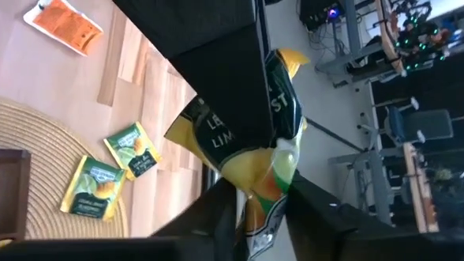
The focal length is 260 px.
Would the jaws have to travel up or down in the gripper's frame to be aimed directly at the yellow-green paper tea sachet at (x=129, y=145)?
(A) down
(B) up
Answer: A
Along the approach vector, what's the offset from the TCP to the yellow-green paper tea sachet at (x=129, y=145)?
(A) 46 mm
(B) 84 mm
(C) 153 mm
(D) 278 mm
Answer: D
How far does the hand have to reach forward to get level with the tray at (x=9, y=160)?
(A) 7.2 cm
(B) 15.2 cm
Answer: B
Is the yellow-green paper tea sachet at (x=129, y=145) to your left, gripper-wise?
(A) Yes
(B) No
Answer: A
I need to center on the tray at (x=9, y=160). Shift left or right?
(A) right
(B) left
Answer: B
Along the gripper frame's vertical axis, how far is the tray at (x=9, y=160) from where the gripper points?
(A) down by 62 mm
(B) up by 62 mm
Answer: A
